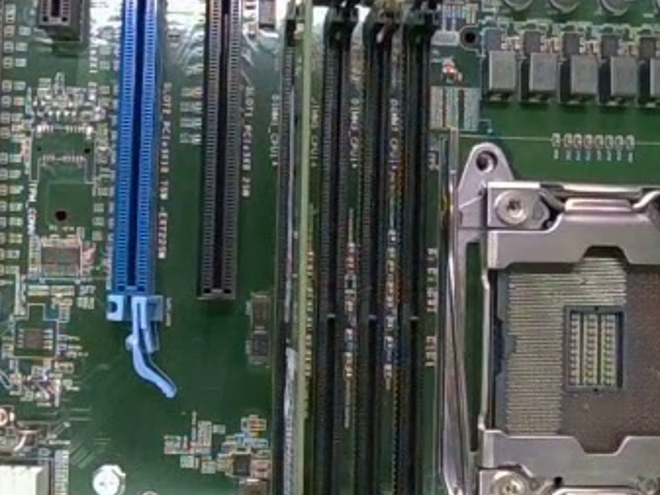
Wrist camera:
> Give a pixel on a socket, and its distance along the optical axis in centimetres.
x=608, y=343, 19.8 centimetres
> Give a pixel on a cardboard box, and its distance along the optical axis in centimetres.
This image doesn't seem to have a cardboard box in it.
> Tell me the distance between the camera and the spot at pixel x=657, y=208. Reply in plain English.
Measured from the camera, the spot at pixel x=657, y=208 is 20.2 centimetres away.
